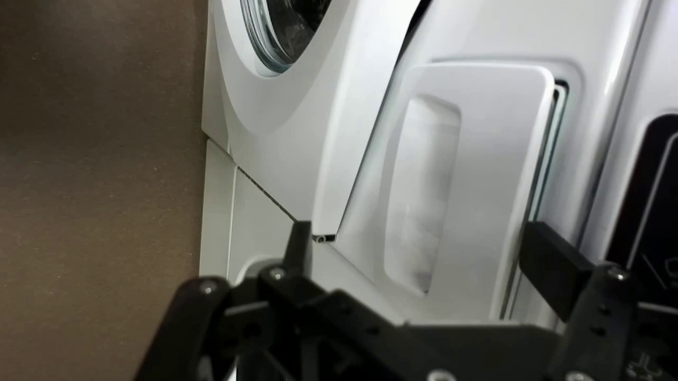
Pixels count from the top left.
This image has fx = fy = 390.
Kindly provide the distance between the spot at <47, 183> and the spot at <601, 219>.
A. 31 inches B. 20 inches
A.
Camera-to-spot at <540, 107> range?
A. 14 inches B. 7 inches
B.
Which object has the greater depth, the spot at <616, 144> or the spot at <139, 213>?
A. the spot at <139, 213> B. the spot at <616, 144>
A.
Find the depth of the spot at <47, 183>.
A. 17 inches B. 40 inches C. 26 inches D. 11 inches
C.
